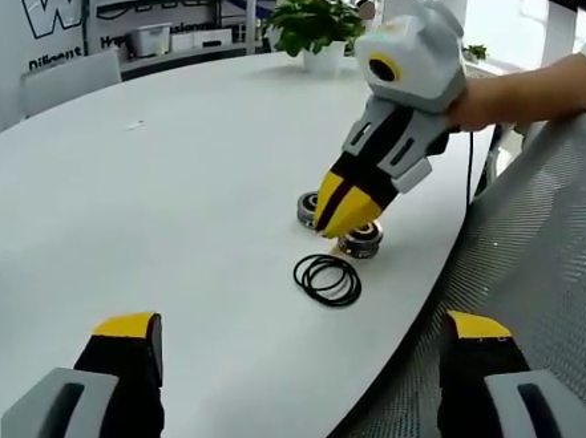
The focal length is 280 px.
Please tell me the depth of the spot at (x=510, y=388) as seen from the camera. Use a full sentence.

Measured from the camera, the spot at (x=510, y=388) is 2.0 in away.

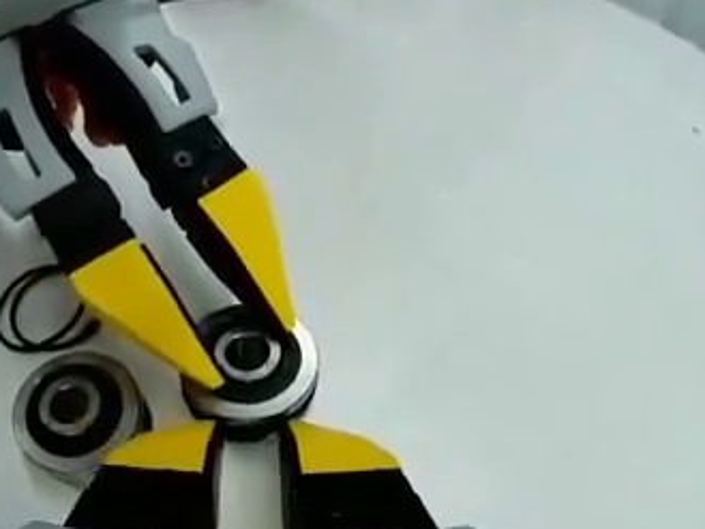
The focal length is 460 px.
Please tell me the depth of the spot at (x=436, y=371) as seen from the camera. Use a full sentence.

Measured from the camera, the spot at (x=436, y=371) is 6.1 in away.

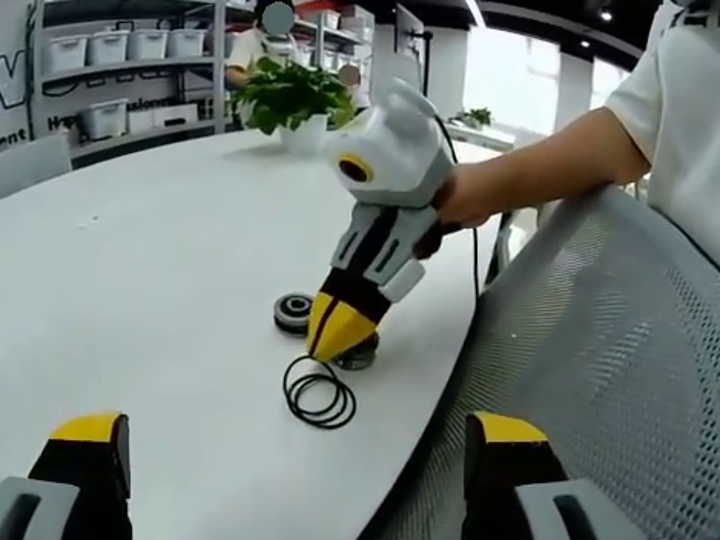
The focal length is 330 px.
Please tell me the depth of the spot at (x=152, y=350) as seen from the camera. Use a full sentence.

Measured from the camera, the spot at (x=152, y=350) is 9.0 in away.

